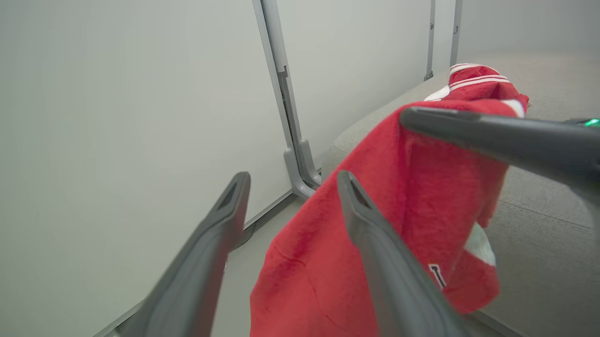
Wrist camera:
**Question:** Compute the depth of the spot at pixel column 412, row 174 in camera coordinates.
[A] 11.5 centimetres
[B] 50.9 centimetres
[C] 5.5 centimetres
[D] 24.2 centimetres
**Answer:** [A] 11.5 centimetres

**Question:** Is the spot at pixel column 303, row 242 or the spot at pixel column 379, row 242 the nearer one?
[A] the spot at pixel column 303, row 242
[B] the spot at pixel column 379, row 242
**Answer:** [B] the spot at pixel column 379, row 242

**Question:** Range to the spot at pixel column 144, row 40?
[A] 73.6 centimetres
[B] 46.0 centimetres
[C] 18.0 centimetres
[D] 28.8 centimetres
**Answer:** [B] 46.0 centimetres

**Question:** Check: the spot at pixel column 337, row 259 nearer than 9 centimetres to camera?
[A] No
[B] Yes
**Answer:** [A] No

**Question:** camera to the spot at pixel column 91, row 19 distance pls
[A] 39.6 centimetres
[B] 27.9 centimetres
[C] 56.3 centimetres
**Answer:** [A] 39.6 centimetres

